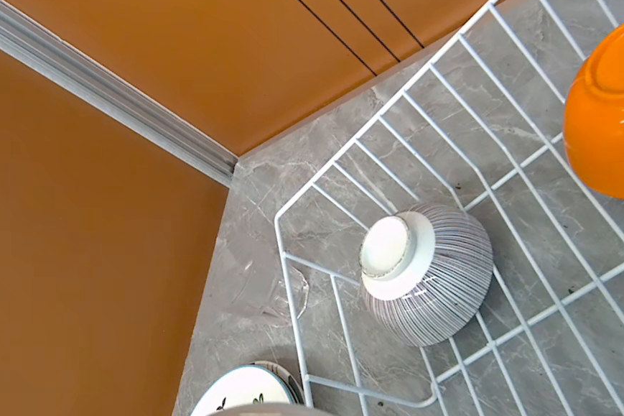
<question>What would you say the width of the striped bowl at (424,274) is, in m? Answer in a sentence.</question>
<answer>The striped bowl at (424,274) measures 0.095 metres across.</answer>
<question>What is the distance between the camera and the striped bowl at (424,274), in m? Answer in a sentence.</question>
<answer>The range from the camera to the striped bowl at (424,274) is 0.351 metres.</answer>
